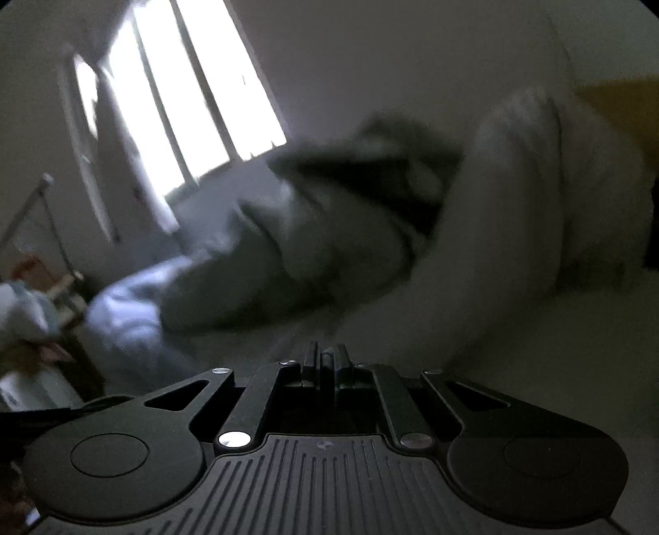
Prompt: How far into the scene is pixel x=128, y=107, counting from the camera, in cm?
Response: 89 cm or so.

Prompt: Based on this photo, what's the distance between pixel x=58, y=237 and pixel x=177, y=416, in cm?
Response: 152 cm

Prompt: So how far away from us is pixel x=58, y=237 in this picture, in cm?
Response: I'd say 101 cm.

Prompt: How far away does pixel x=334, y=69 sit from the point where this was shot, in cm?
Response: Roughly 75 cm from the viewpoint.

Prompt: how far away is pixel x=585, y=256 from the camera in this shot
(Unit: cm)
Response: The camera is 40 cm from pixel x=585, y=256.

